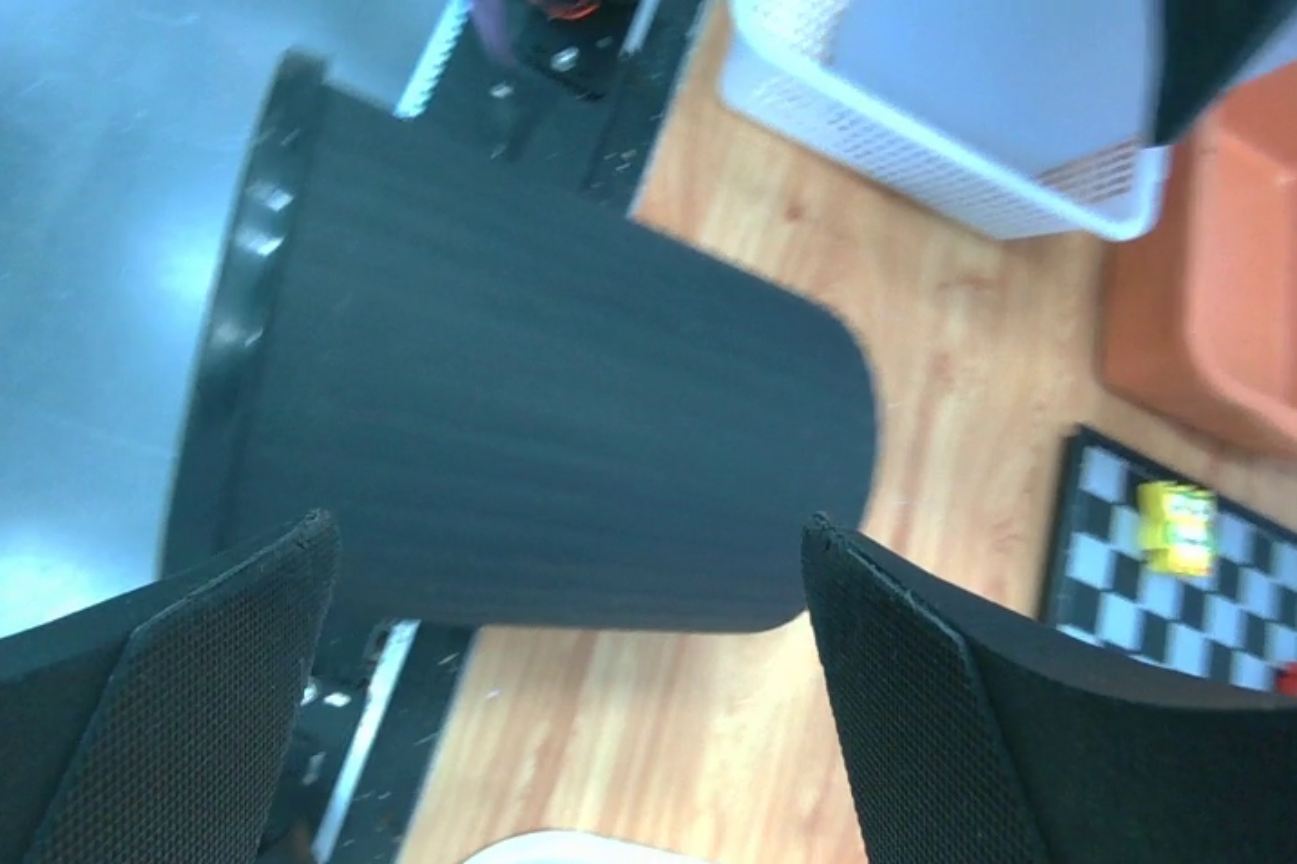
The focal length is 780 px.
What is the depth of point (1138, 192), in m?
0.553
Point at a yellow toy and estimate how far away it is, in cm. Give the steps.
Position in the image: (1178, 508)
Opposite edges: (1176, 482), (1176, 575)
Span in the image = 575 − 482 = 93 px
Physical span ≈ 7.2 cm
Depth = focal length × physical span / span in the image = 780 × 7.2 / 93 = 60.4 cm
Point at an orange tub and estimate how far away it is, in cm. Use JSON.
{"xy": [1236, 330], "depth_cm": 70.9}
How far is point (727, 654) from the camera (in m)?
0.504
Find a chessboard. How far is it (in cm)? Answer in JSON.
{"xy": [1221, 625], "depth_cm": 61.7}
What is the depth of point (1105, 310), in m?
0.657
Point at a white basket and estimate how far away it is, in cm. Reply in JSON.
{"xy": [1098, 194], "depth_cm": 57.8}
